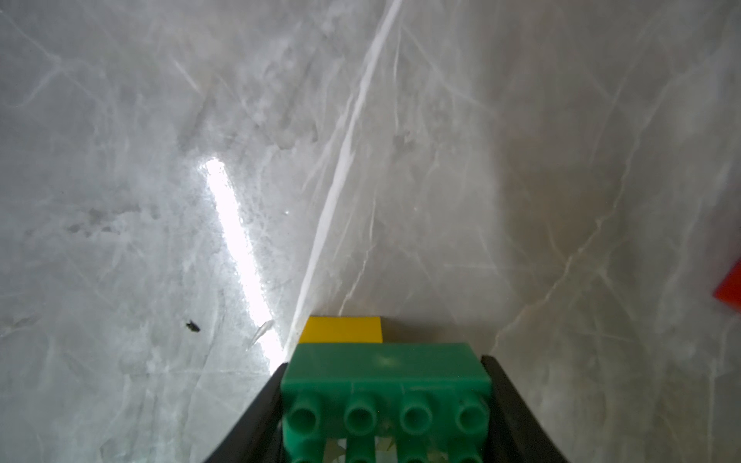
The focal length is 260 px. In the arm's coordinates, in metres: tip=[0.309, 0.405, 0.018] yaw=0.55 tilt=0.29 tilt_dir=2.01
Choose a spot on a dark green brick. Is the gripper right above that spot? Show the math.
Dark green brick: at (386, 387)
Where the gripper would land: (370, 378)
Gap right in the image ≈ 0.003 m
Gap up in the image ≈ 0.013 m, after correcting for the viewing angle (in raw pixels, the point is below the landing spot)
Image right, in the arm's axes = (cos(yaw), sin(yaw)) = (cos(0.55), sin(0.55)) = (0.853, 0.523)
Image up, in the arm's axes = (-sin(yaw), cos(yaw)) = (-0.523, 0.853)
Move = gap right · image right + gap up · image up = 0.003 · (0.853, 0.523) + 0.013 · (-0.523, 0.853) = (-0.004, 0.013) m
New position = tip + move = (0.309, 0.405) + (-0.004, 0.013) = (0.305, 0.418) m
Distance to move = √((-0.004)² + 0.013²) = 0.014 m
Lined up (within 0.02 m)? 0.014 < 0.02, so yes
